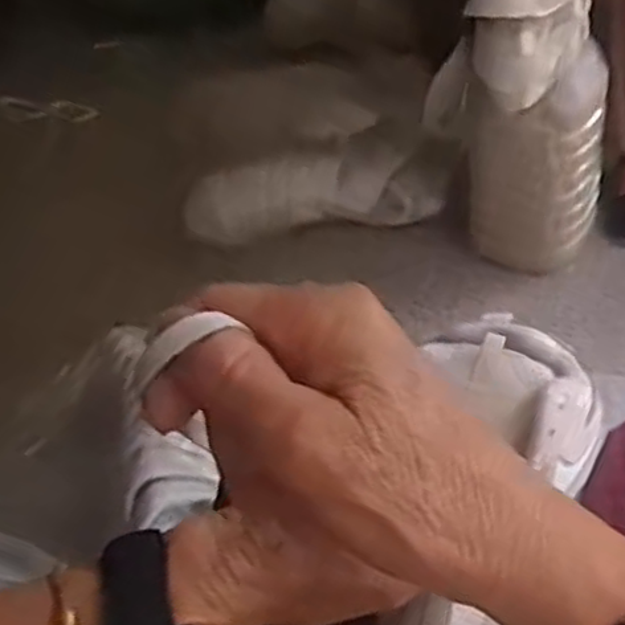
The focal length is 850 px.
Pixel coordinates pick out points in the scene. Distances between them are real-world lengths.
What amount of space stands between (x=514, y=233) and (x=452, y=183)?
179mm

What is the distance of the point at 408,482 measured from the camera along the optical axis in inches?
8.30

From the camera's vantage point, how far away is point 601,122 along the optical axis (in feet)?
3.789

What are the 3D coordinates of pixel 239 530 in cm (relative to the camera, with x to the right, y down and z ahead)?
(-3.1, 9.6, 38.1)

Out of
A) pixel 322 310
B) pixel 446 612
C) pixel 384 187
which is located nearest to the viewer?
pixel 322 310

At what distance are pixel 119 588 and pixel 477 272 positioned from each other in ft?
3.290

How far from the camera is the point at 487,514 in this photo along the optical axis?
210mm

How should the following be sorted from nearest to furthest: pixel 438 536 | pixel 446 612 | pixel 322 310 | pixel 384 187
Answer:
1. pixel 438 536
2. pixel 322 310
3. pixel 446 612
4. pixel 384 187

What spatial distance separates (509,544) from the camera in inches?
8.17

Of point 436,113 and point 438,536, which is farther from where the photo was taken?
point 436,113

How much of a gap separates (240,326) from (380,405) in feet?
0.159

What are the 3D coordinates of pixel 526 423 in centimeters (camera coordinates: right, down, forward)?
(10.6, 5.5, 41.4)

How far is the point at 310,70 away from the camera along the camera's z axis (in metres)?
1.433

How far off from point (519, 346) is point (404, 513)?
0.830 feet

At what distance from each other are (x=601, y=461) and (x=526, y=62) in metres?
0.677

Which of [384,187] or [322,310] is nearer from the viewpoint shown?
[322,310]

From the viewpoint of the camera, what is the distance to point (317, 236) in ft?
4.528

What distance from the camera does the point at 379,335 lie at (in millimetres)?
231

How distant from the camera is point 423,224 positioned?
139.0 cm

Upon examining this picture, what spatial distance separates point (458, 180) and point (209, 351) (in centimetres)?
115.2

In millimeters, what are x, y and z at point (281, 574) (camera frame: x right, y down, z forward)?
(-12, 109, 357)

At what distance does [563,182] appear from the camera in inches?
45.27
